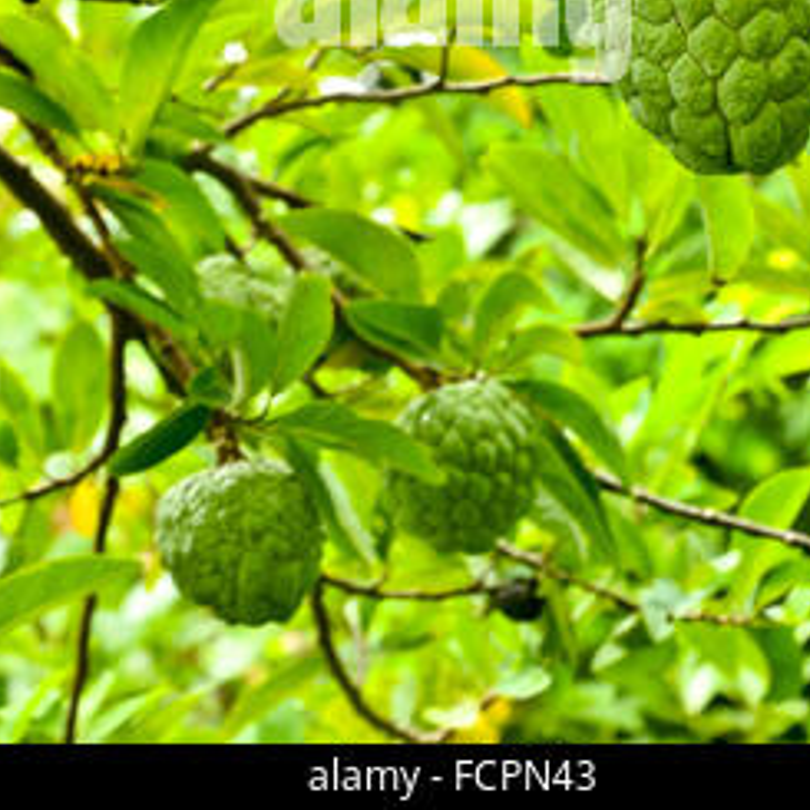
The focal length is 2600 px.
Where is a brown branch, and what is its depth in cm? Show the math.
Position in the image: (411, 94)
Opposite edges: (226, 127), (606, 77)
Apparent size = sqrt((606 - 226)**2 + (127 - 77)**2) = 383 px
Real size ~ 16.2 cm
Depth = focal length * real size / apparent size = 2600 * 16.2 / 383 = 110.0 cm
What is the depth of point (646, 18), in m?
0.744
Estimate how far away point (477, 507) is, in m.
1.004
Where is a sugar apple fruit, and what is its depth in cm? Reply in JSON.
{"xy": [722, 34], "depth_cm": 73.4}
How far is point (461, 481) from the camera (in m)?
0.991
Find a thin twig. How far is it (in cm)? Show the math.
Position in the image: (104, 517)
Opposite edges: (71, 742), (123, 319)
Apparent size = sqrt((123 - 71)**2 + (742 - 319)**2) = 426 px
Real size ~ 18.2 cm
Depth = focal length * real size / apparent size = 2600 * 18.2 / 426 = 111.1 cm
